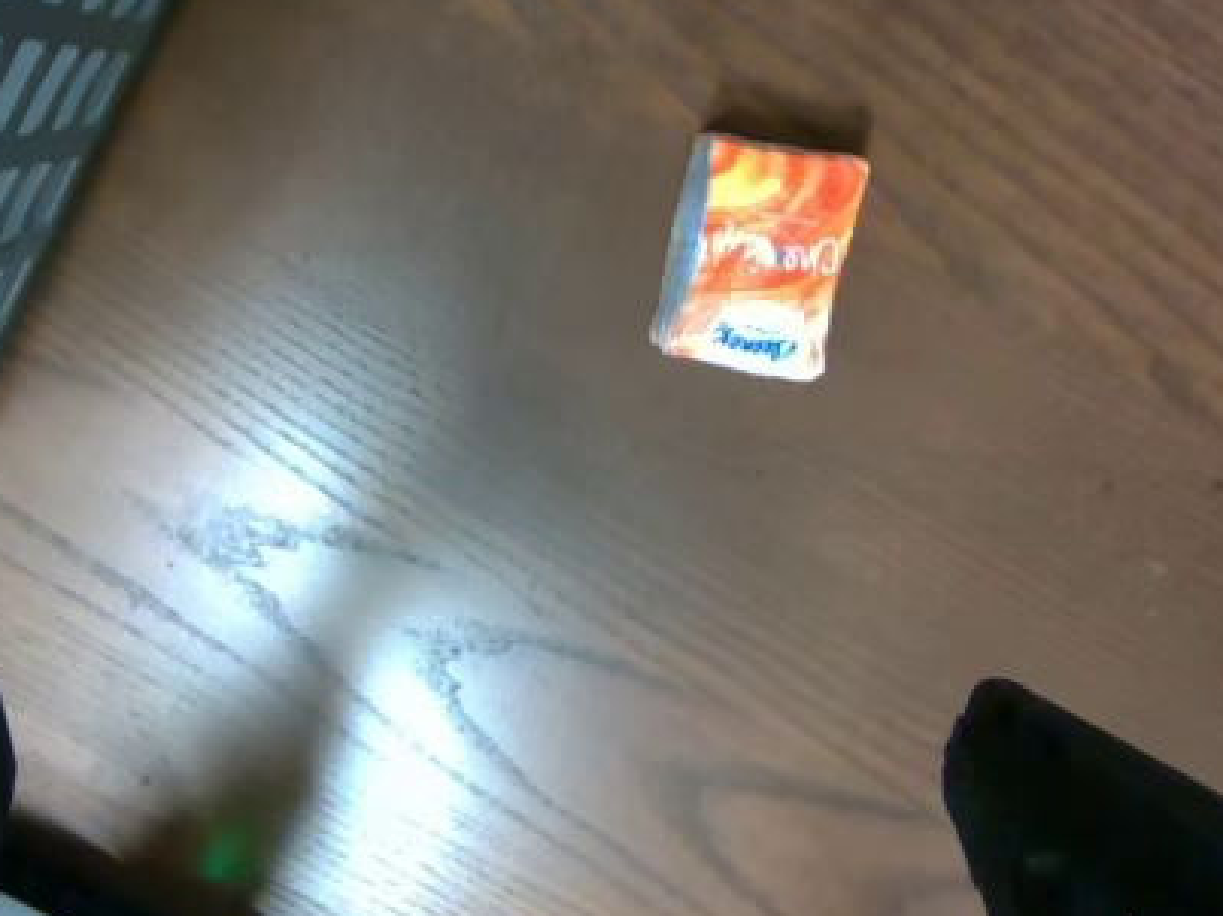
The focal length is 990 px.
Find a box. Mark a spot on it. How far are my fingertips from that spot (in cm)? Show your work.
Where the fingertips would meet: pixel (461, 737), depth: about 9.5 cm
Box: pixel (766, 256), depth: about 31.8 cm
Forward = object depth - fingertip depth = 31.8 - 9.5 = 22.3 cm
Right of the fingertips: about 9.6 cm
Down from the fingertips: about -7.6 cm
Straight-line distance = sqrt(forward^2 + right^2 + down^2) = sqrt(22.3^2 + 9.6^2 + (-7.6)^2) = 25.4 cm
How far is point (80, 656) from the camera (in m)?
0.399
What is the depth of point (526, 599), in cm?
38.1
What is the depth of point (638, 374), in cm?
35.9
